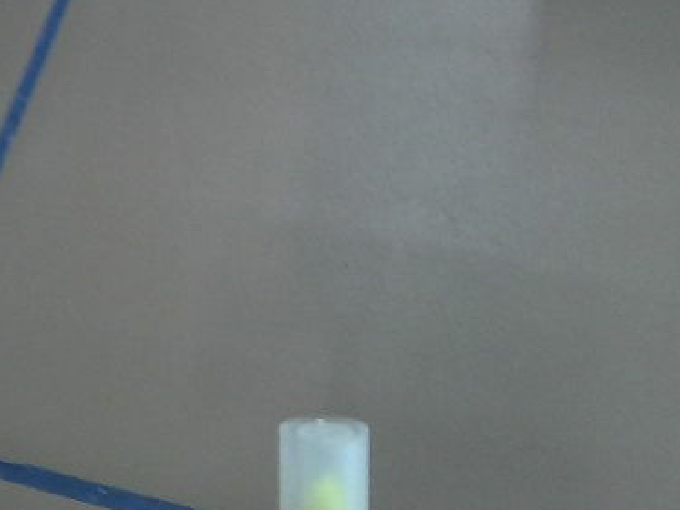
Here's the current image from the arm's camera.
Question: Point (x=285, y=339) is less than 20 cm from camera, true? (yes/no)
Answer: no

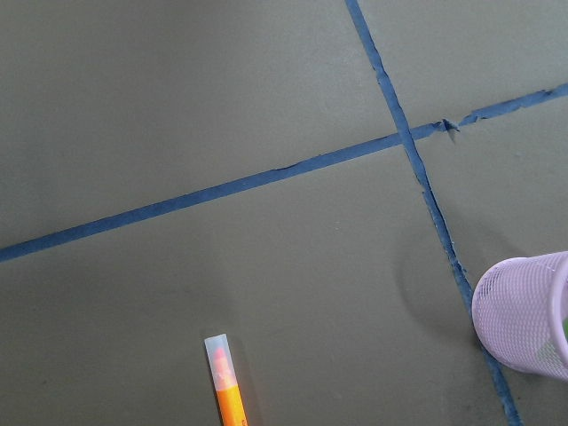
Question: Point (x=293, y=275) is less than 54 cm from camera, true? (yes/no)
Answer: yes

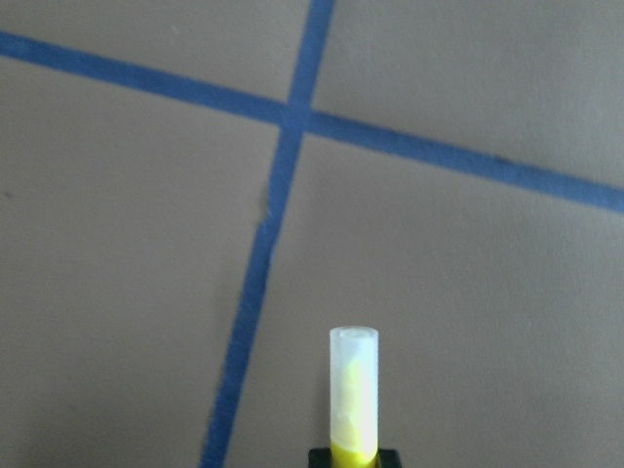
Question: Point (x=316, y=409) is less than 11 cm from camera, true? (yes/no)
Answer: no

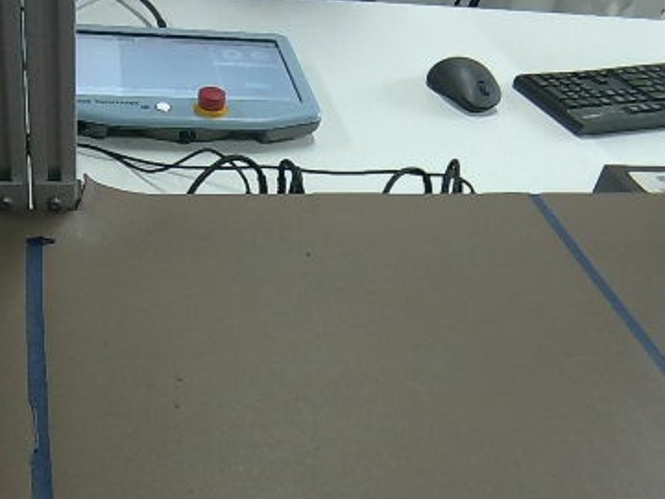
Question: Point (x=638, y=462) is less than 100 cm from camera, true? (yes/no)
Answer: yes

